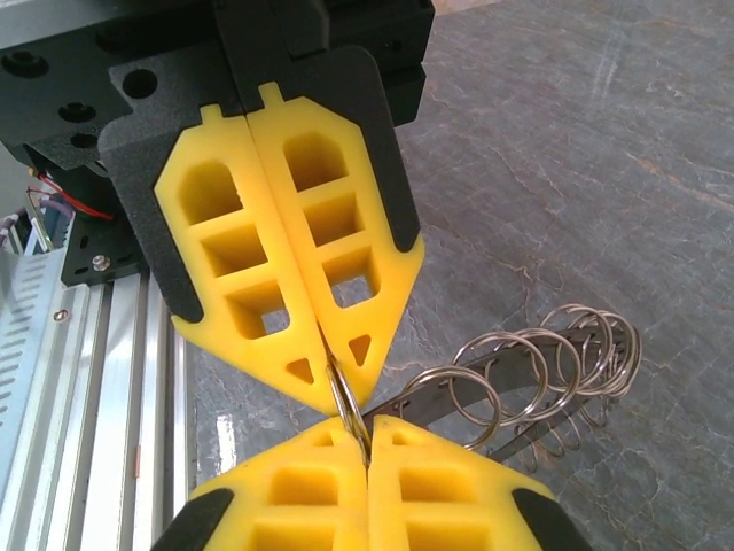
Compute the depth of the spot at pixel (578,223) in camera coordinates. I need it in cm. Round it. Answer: 35 centimeters.
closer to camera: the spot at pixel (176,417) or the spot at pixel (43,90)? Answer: The spot at pixel (43,90).
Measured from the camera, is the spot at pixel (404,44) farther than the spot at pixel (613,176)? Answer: Nope.
